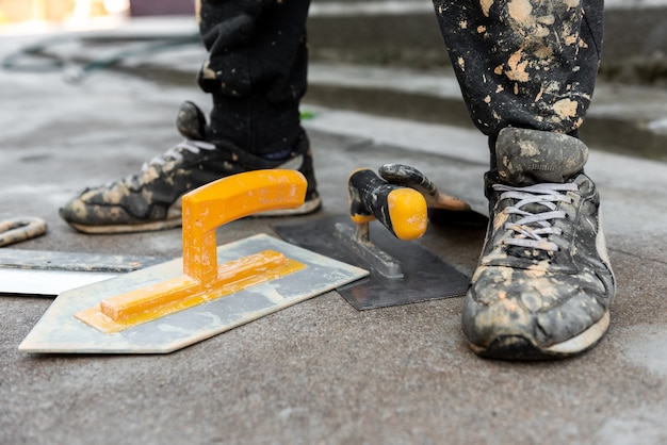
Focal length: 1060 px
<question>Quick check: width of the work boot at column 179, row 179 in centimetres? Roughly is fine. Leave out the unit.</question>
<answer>12</answer>
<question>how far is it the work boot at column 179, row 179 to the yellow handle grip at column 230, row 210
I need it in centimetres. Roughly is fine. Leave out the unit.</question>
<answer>24</answer>
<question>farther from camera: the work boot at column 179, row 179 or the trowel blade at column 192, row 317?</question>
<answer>work boot</answer>
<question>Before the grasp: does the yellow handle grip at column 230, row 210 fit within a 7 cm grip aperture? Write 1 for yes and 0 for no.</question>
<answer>1</answer>
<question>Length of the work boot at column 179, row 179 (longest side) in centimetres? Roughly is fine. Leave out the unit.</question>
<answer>26</answer>
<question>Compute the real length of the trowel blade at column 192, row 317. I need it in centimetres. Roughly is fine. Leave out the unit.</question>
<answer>28</answer>
